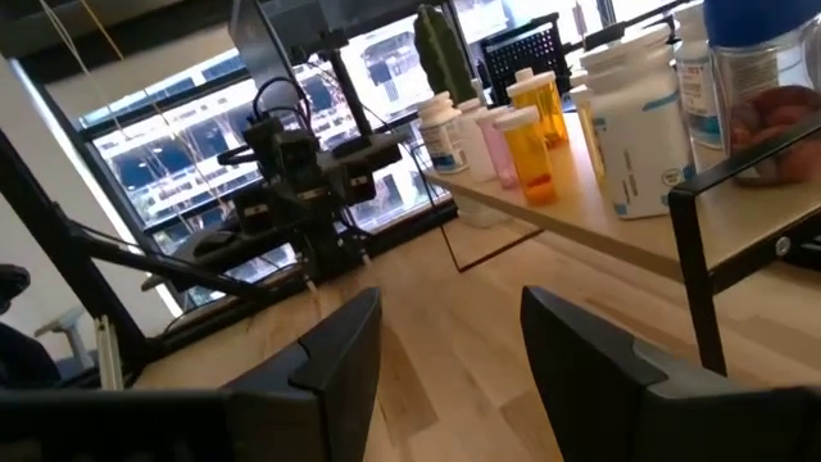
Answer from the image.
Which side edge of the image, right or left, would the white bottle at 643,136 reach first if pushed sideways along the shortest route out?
Right.
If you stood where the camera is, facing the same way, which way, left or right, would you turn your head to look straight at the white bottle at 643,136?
Right.
